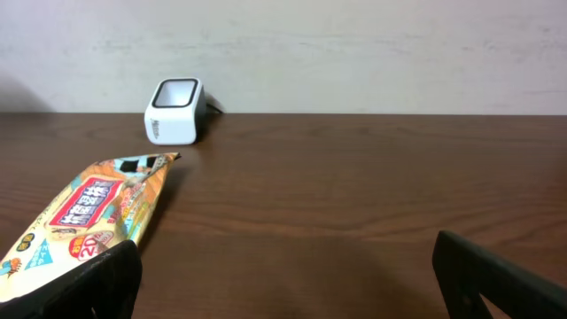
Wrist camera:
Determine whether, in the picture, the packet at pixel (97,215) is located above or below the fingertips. above
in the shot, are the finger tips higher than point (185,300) yes
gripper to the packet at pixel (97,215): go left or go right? left
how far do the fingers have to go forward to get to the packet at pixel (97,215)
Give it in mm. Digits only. 175
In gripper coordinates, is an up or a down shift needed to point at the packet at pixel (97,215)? down
